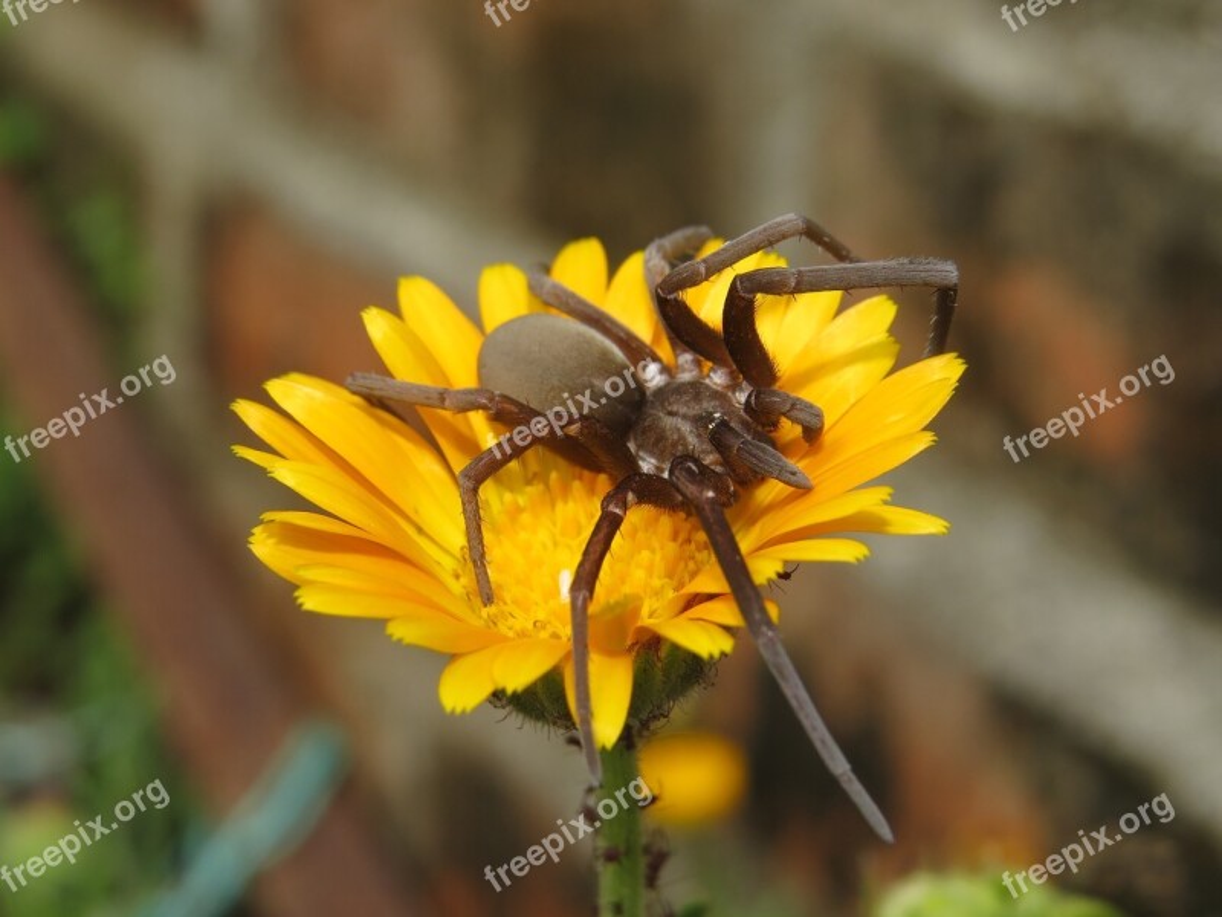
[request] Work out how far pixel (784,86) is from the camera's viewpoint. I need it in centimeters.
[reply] It's roughly 20.3 centimeters from the lens.
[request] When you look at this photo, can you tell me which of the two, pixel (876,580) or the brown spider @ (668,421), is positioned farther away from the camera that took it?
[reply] It would be pixel (876,580).
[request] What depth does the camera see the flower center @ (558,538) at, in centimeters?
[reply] The flower center @ (558,538) sits about 15.4 centimeters away.
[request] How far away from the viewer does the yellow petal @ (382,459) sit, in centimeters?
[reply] 14.5 centimeters, roughly.
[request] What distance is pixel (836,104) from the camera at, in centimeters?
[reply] I'd say 19.8 centimeters.
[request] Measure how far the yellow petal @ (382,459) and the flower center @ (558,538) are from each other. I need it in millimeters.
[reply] 16 millimeters
